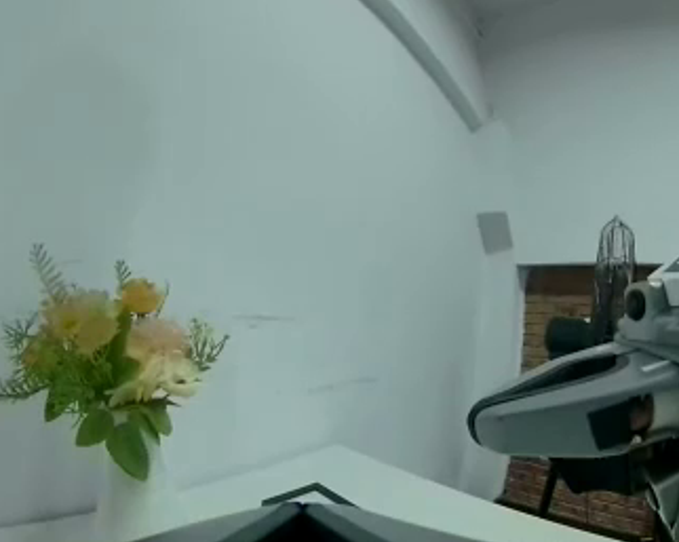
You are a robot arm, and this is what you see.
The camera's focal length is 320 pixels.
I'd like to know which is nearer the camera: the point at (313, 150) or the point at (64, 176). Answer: The point at (64, 176)
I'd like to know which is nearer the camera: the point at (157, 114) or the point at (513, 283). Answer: The point at (157, 114)
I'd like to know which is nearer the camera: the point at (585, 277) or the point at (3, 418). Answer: The point at (3, 418)
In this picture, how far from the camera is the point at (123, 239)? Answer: 387 mm
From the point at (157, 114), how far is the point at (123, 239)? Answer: 207 mm
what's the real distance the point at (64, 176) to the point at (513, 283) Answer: 1775 mm
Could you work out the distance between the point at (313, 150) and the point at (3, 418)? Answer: 719 mm
